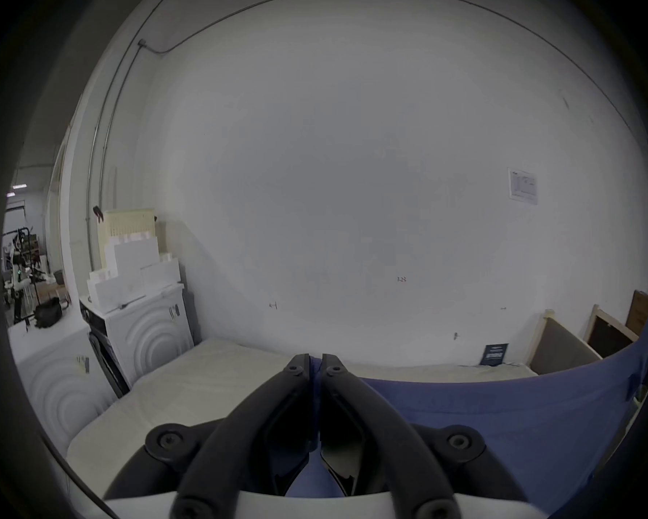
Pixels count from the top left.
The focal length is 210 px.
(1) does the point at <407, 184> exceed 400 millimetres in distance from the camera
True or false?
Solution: True.
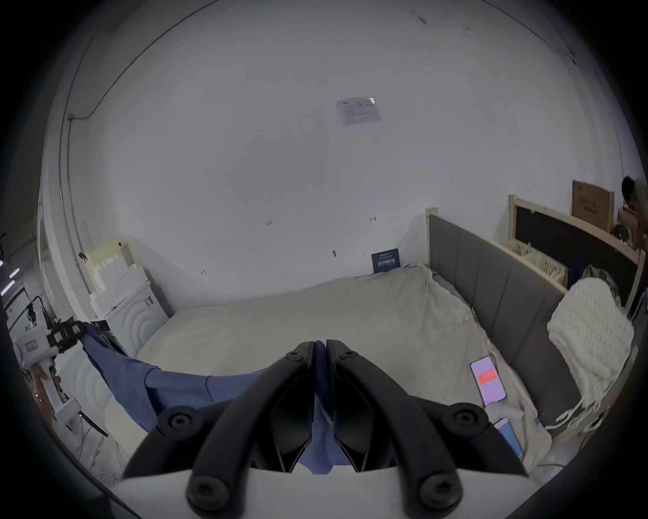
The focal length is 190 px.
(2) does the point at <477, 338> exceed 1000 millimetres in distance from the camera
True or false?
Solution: False.
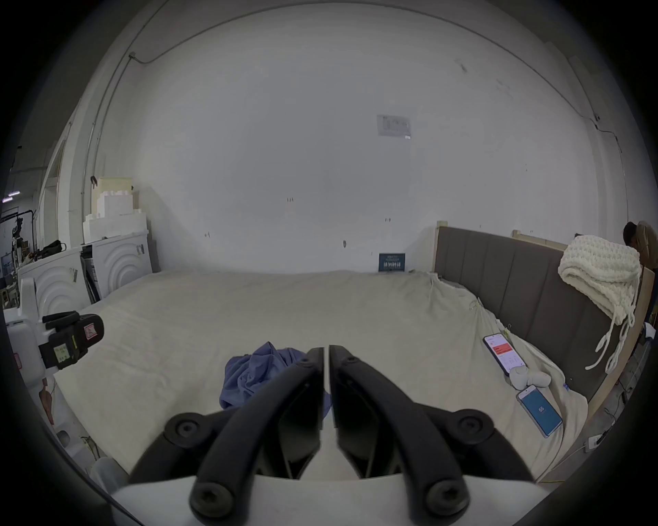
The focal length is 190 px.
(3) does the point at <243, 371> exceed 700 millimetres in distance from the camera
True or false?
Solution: False.
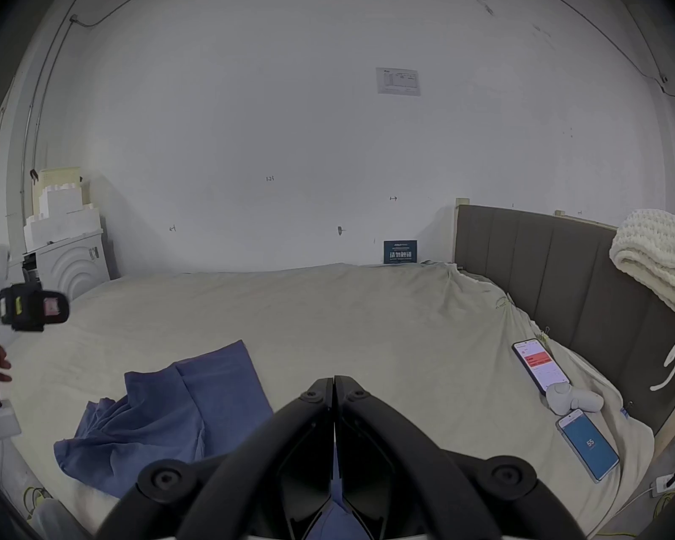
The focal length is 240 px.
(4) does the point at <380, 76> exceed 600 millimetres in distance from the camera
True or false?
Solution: True.
